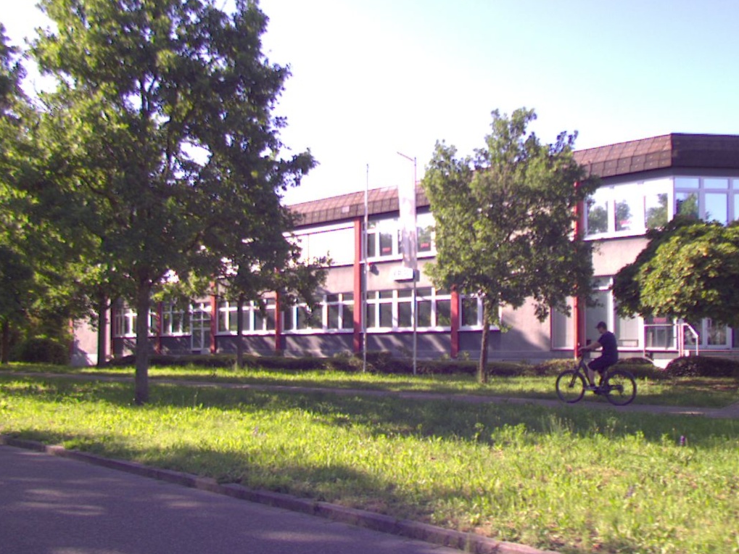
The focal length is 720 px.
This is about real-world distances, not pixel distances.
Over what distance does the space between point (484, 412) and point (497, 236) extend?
8920 mm

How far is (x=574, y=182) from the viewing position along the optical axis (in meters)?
21.1

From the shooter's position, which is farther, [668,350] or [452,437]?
[668,350]

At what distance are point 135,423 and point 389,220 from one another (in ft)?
78.4

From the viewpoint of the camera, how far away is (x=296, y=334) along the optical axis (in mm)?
38996

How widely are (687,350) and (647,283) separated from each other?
8.21 meters

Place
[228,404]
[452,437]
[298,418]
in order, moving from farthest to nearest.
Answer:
[228,404], [298,418], [452,437]

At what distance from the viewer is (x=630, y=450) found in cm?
915

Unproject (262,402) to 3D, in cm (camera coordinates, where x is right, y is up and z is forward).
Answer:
(-231, -266, 1578)

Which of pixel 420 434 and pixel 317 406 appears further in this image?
pixel 317 406

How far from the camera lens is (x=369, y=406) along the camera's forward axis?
1494 cm

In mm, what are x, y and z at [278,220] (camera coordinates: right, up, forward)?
(-1946, 1180, 15802)

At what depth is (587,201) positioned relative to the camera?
68.1 ft

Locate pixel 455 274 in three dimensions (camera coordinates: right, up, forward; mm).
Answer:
(2285, 64, 18928)

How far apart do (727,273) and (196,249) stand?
12.5 meters

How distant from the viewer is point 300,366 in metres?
31.3

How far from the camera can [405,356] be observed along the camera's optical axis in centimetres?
2820

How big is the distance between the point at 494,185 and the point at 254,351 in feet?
79.2

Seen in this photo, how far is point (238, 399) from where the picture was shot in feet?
57.9

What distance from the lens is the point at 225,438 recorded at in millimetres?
10551

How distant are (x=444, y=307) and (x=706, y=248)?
22.4m

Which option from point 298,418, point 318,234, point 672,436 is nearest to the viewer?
point 672,436

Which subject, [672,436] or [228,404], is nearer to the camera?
[672,436]
